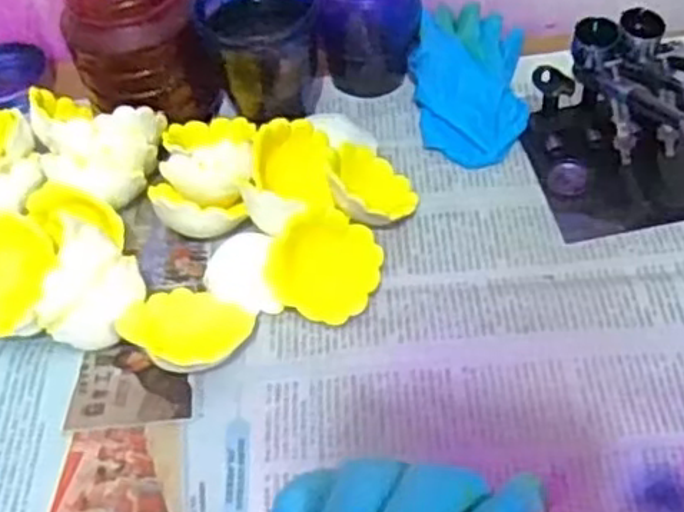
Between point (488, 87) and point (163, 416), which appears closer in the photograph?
point (163, 416)

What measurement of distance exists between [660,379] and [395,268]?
0.489 ft

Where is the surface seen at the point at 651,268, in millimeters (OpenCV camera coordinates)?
(165, 6, 463)

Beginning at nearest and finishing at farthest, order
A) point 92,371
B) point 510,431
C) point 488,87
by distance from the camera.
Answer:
point 510,431
point 92,371
point 488,87

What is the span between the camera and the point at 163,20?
50.5cm

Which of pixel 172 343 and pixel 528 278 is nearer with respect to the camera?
pixel 172 343

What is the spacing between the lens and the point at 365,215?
18.74 inches

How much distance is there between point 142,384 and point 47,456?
0.055 m

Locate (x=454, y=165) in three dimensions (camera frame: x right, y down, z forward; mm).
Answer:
(68, -55, 527)

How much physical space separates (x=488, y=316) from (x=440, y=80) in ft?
0.563

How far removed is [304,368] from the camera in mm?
438

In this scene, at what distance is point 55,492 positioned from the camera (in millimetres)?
409

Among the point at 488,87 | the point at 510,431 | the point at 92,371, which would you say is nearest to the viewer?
the point at 510,431

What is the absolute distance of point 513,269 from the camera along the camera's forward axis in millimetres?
475

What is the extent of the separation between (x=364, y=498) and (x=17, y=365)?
0.827ft

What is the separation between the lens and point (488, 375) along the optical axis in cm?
42.5

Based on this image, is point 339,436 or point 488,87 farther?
point 488,87

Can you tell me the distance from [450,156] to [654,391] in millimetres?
190

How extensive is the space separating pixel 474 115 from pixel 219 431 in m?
0.247

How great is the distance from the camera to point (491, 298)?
458mm

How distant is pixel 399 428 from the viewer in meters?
0.410

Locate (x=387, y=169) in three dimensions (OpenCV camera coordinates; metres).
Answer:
(0.027, -0.051, 0.514)

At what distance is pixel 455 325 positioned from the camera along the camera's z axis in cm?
44.5
